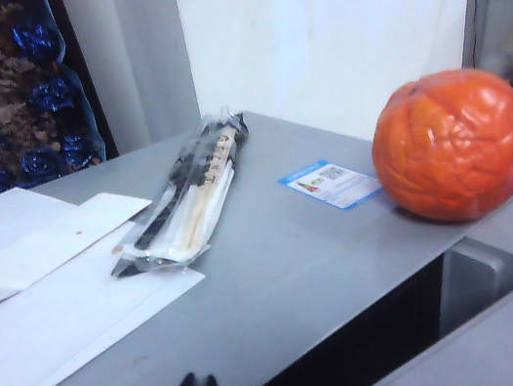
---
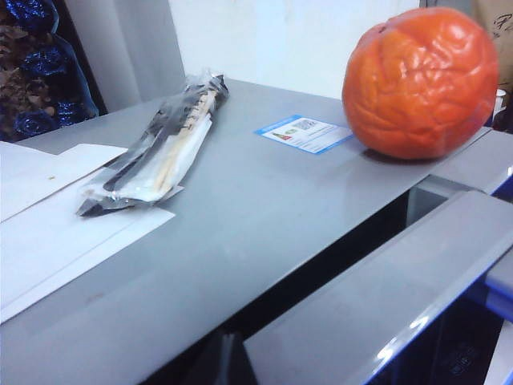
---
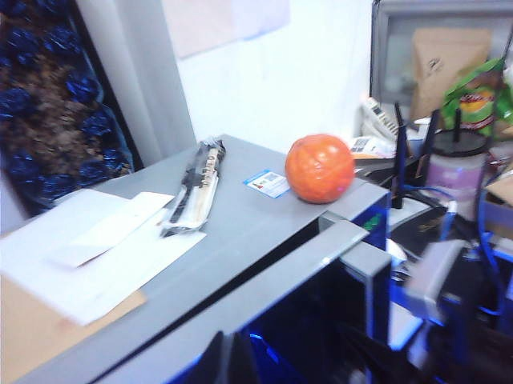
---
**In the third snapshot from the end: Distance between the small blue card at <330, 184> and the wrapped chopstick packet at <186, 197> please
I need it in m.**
0.096 m

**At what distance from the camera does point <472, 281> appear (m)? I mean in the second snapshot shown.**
0.129 m

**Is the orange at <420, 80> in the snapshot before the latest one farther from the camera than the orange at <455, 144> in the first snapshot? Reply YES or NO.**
NO

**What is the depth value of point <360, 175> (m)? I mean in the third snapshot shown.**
0.816 m

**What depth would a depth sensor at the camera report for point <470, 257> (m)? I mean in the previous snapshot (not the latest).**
0.138 m

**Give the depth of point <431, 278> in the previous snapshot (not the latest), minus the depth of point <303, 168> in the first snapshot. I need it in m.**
-0.193 m

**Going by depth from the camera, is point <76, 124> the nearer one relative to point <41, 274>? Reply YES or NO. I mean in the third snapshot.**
NO

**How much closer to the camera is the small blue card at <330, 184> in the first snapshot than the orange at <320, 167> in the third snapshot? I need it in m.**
0.071 m

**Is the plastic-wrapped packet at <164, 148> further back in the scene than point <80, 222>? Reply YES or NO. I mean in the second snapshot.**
YES

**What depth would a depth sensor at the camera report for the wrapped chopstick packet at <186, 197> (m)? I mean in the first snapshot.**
0.283 m

